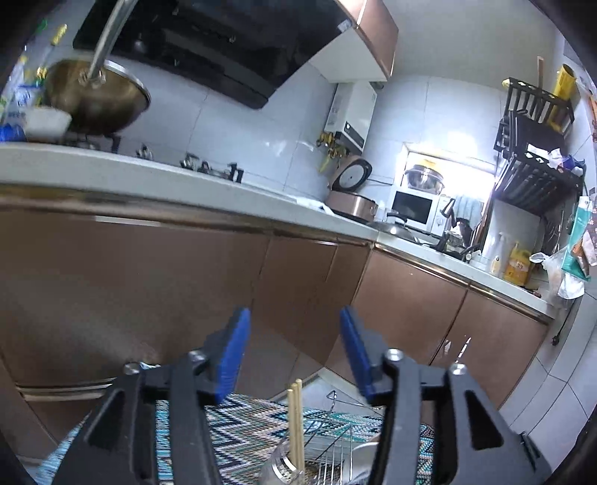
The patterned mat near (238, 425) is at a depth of 0.273 metres.
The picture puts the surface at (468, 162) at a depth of 1.134 metres.
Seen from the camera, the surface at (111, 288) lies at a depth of 0.253 metres.
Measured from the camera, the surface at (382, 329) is 0.898 metres away.
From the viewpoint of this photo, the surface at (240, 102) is 0.835 metres away.
